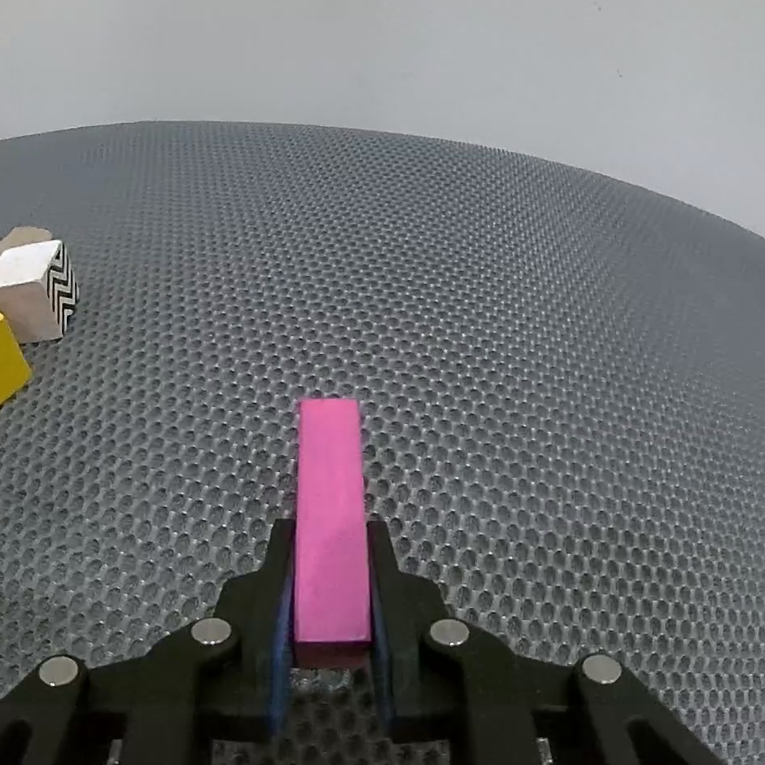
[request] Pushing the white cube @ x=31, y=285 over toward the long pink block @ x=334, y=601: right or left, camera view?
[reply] right
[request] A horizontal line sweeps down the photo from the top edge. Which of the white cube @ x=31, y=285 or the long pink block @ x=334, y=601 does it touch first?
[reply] the white cube
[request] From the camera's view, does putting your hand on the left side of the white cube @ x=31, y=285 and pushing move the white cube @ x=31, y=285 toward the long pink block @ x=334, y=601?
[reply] yes
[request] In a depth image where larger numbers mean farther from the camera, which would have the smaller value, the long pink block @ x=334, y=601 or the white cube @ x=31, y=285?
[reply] the long pink block
